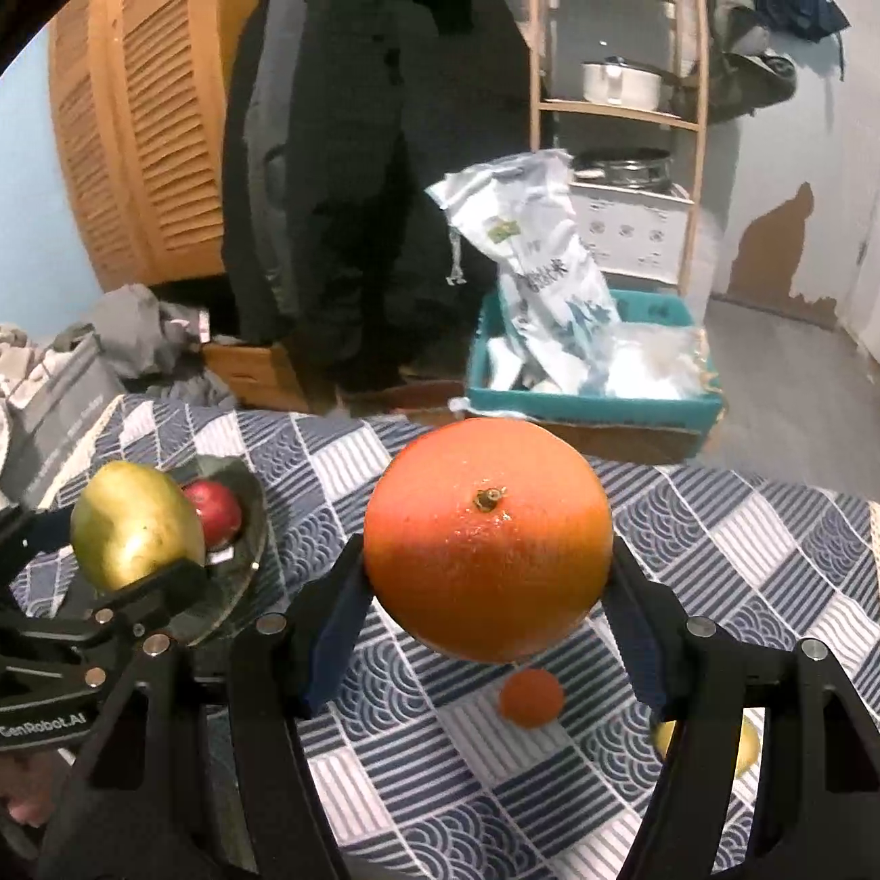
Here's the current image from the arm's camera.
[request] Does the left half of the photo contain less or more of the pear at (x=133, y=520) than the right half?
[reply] more
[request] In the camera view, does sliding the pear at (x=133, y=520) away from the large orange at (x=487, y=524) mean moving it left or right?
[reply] left
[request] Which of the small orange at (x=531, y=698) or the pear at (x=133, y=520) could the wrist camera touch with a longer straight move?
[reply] the small orange
